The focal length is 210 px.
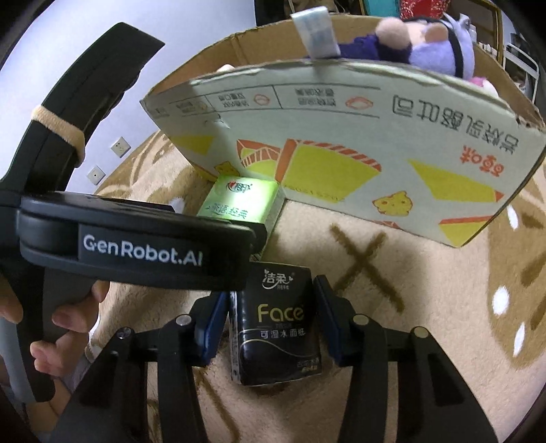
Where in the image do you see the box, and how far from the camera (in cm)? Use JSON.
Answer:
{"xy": [341, 143], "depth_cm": 8.7}

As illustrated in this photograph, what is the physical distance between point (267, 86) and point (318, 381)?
0.506ft

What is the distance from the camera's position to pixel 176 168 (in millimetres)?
234

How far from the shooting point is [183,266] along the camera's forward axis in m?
0.055

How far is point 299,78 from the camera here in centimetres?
6.4

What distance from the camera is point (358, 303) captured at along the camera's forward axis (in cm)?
11.5

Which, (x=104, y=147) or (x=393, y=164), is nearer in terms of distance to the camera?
(x=393, y=164)

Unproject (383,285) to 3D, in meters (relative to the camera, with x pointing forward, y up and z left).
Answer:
(0.115, -0.037, -0.069)

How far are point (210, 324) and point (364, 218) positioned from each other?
11.6 centimetres

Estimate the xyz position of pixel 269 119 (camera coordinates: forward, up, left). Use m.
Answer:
(0.091, 0.051, 0.002)

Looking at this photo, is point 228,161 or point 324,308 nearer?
point 324,308

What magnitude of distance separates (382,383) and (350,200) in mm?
105

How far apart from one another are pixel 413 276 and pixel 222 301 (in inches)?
4.53

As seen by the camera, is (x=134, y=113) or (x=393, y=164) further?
(x=134, y=113)

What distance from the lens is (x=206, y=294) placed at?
5.66 inches

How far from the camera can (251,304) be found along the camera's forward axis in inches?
3.65

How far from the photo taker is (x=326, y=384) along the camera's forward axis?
0.096m

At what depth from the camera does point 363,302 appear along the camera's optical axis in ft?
0.376
